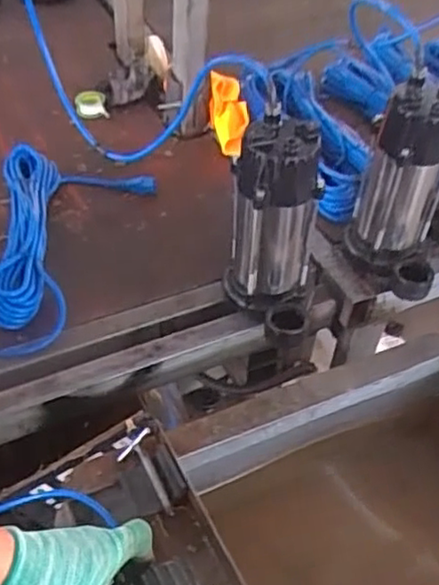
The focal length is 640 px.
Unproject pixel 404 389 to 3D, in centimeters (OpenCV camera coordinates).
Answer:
(24.6, 13.1, 84.0)

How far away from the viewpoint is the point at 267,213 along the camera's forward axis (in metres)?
0.815

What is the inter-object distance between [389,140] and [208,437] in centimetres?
42.3

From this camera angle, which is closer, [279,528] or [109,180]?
[279,528]

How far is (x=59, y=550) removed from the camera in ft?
1.503

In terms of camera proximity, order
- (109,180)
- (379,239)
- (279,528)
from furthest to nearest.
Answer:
1. (109,180)
2. (379,239)
3. (279,528)

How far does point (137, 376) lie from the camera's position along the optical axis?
81.3 cm

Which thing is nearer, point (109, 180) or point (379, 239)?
point (379, 239)

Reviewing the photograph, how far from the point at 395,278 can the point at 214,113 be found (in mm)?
444

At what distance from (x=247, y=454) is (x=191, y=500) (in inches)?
6.20

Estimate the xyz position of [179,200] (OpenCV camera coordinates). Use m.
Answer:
(-0.061, -0.133, 1.044)

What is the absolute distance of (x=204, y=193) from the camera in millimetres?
1052

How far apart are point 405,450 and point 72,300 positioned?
51.6 cm

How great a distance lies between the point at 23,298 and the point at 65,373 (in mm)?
112

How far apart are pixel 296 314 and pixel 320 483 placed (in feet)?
0.765

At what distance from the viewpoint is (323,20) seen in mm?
1381

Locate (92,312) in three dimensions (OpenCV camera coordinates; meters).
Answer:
(-0.168, 0.032, 0.874)

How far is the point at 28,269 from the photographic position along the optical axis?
0.852 metres

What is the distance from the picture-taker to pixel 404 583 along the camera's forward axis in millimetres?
763

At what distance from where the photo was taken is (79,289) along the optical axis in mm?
903

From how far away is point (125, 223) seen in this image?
1.001 m

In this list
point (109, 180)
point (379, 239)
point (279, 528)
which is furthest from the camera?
point (109, 180)
